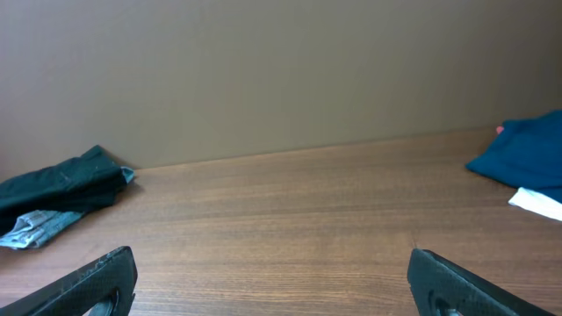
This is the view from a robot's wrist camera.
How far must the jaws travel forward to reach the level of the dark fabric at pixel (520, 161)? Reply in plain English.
Moving straight along its axis, the tool tip reaches the level of the dark fabric at pixel (520, 161) after 26.7 centimeters.

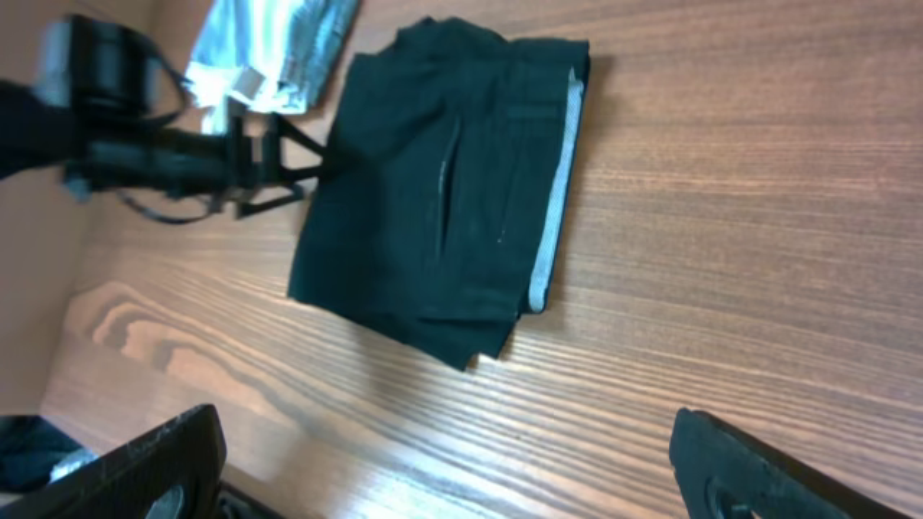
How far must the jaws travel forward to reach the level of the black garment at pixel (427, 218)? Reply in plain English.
Moving straight along its axis, the tool tip reaches the level of the black garment at pixel (427, 218) after 32.8 centimeters.

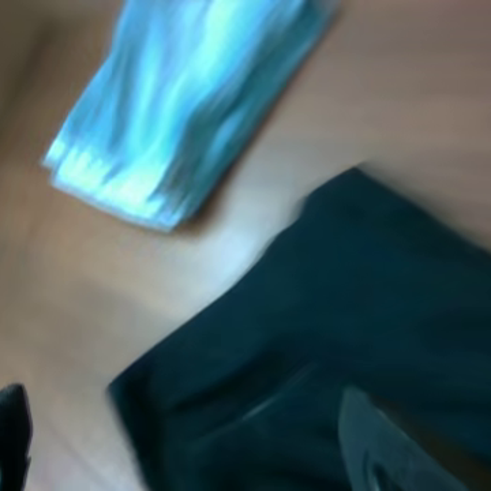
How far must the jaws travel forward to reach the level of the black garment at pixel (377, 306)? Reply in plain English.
Moving straight along its axis, the tool tip reaches the level of the black garment at pixel (377, 306) after 18.9 centimeters.

